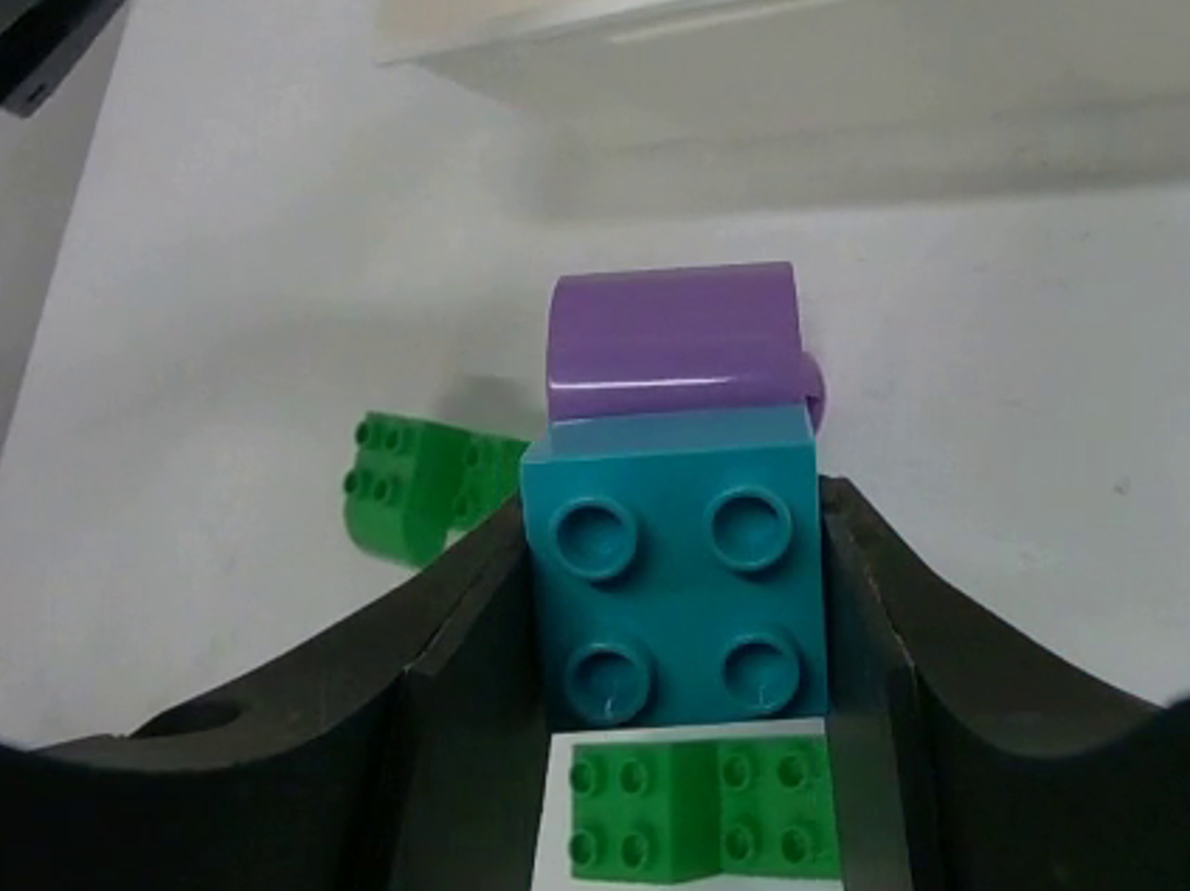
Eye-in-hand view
the green brick near (642, 799) est. width = 3.5 centimetres
deeper object, the purple lego near (685, 338) vs the teal-blue brick near (673, 521) = The purple lego
the green brick near (642, 799) z-depth = 25.9 centimetres
